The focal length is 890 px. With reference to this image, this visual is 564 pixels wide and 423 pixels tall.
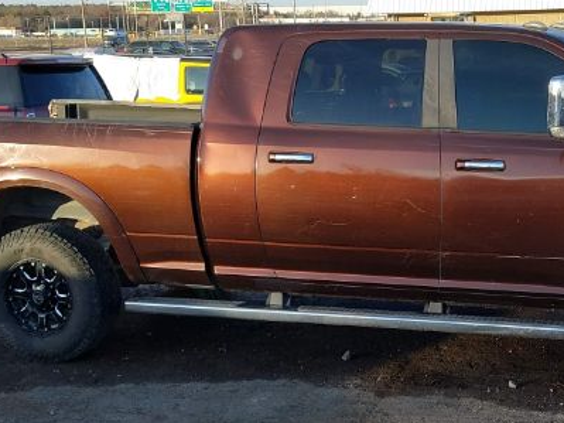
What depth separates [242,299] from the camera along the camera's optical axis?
20.8 ft

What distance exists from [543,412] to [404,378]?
88 centimetres

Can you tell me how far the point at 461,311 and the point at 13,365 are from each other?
281cm

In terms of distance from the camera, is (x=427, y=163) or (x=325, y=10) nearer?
(x=427, y=163)

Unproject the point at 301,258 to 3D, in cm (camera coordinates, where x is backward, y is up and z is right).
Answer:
(-508, -26, 12)

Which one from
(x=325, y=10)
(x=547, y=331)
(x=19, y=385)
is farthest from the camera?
(x=325, y=10)

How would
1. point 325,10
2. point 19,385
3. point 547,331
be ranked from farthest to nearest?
1. point 325,10
2. point 19,385
3. point 547,331

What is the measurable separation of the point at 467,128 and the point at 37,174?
2.56 metres

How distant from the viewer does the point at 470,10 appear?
40.3 m

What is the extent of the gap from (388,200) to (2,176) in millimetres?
2367

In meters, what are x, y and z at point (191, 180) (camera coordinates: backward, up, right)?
(-5.17, 0.18, -0.50)

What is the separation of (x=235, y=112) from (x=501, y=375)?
7.11 ft

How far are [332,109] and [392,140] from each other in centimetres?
42

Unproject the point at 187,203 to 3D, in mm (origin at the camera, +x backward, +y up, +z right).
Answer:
(-5204, 48, -532)

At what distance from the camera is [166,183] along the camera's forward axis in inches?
205

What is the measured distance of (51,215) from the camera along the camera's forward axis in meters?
6.01

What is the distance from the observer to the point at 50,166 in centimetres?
548

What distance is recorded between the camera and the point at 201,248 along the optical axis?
209 inches

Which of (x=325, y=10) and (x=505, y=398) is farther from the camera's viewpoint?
(x=325, y=10)

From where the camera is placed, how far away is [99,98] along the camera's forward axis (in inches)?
413

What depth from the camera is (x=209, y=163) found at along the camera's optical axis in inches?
201

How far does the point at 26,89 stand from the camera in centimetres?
996
